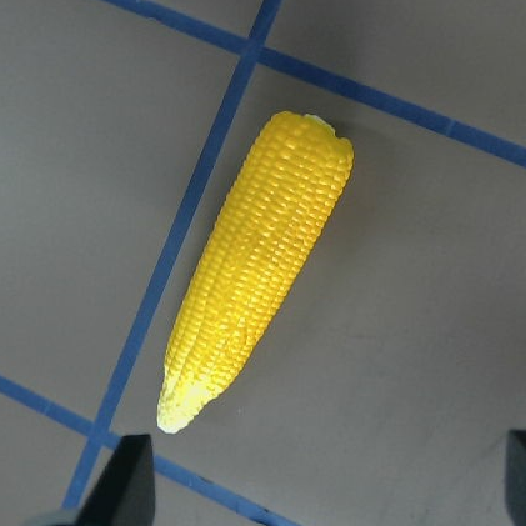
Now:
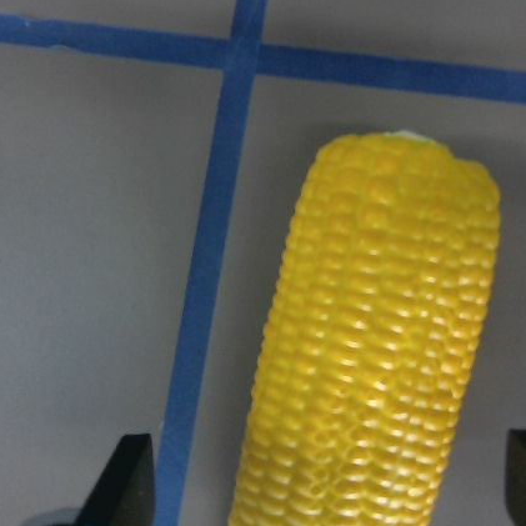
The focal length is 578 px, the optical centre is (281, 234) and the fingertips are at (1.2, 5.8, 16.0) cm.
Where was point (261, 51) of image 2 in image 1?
[262, 50]
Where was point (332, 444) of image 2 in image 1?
[243, 248]
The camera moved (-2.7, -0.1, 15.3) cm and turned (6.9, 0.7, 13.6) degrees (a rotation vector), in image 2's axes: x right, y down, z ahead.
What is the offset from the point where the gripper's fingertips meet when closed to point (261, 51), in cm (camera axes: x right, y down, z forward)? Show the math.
Same point in image 1: (262, 50)
Lens distortion: small
With the camera's turn undone = (262, 50) rotated by (-6.9, -0.7, -13.6) degrees = (222, 133)
Shift in y = 133 - 51 = 82 px
Pixels from centre = 133 - 234 = -101 px
Depth = (focal length * move down - pixels from centre * move ahead) / shift = (578 * (-0.1) - (-101) * 15.3) / 82 = (-57.8 - (-1545.3)) / 82 = 1487.5 / 82 = 18.1 cm
Right of the camera = (x - centre x) * depth / focal length = (261 - 281) * 18.1 / 578 = -0.6 cm
Down from the camera = (y - centre y) * depth / focal length = (51 - 234) * 18.1 / 578 = -5.7 cm
Offset = (right, down, depth) - fingertips = (-0.6, -5.7, 18.1) - (1.2, 5.8, 16.0) = (-1.8, -11.5, 2.1) cm
Would the fingertips close on that exact spot? no
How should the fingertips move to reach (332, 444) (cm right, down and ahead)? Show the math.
Same point in image 1: (243, 248)
Lens distortion: small
With the camera's turn undone = (243, 248) rotated by (-6.9, -0.7, -13.6) degrees = (248, 327)
Shift in y = 327 - 444 = -117 px
Pixels from centre = 327 - 234 = 93 px
Depth = (focal length * move down - pixels from centre * move ahead) / shift = (578 * (-0.1) - 93 * 15.3) / (-117) = (-57.8 - 1422.9) / (-117) = -1480.7 / (-117) = 12.7 cm
Right of the camera = (x - centre x) * depth / focal length = (332 - 281) * 12.7 / 578 = 1.1 cm
Down from the camera = (y - centre y) * depth / focal length = (444 - 234) * 12.7 / 578 = 4.6 cm
Offset = (right, down, depth) - fingertips = (1.1, 4.6, 12.7) - (1.2, 5.8, 16.0) = (-0.1, -1.2, -3.3) cm
Would the fingertips close on that exact spot? maybe
